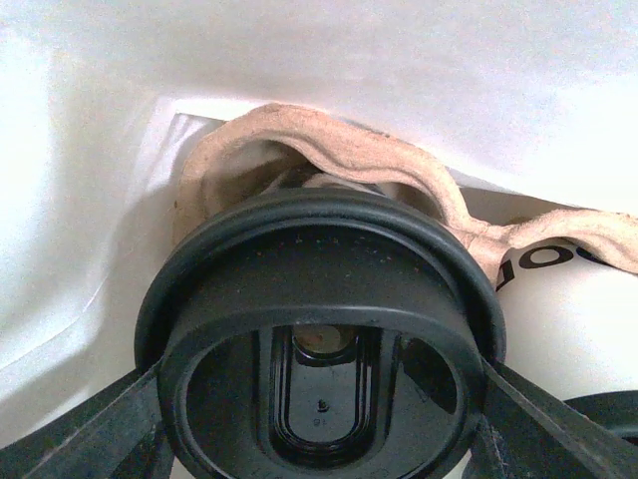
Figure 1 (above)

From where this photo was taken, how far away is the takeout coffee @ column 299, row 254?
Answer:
approximately 8 cm
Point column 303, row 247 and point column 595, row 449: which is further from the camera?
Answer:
point column 303, row 247
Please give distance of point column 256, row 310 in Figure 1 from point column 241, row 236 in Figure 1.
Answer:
approximately 2 cm
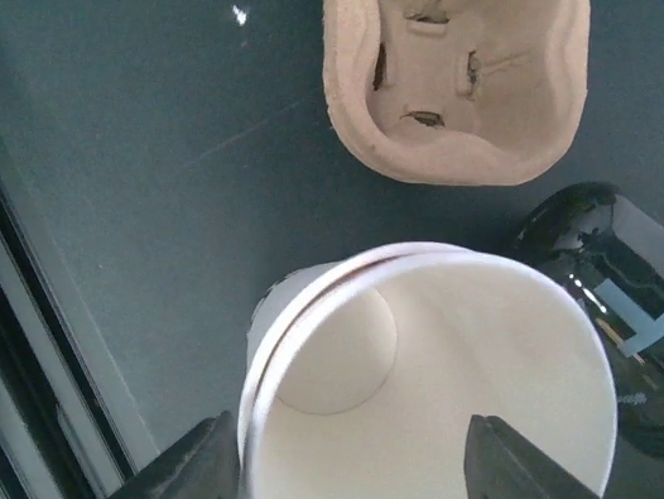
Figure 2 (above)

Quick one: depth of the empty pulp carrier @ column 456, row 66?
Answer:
approximately 23 cm
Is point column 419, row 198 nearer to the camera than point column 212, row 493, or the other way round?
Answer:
point column 212, row 493
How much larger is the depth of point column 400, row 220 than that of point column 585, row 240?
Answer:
approximately 4 cm
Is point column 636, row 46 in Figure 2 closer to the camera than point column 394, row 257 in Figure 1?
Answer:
nope
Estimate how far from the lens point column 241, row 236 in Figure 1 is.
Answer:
approximately 8 cm
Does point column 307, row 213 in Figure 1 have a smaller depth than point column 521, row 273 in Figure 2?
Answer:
yep
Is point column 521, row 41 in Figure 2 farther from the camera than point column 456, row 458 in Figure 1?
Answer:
yep
